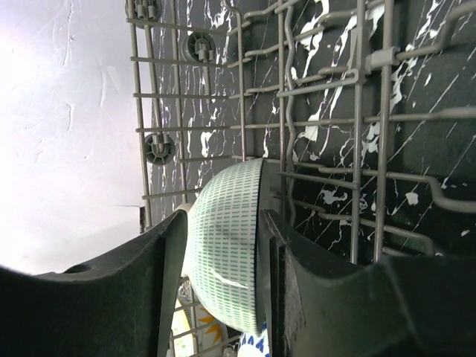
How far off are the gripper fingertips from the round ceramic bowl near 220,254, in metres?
Roughly 0.021 m
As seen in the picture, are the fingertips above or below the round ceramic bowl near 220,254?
Above
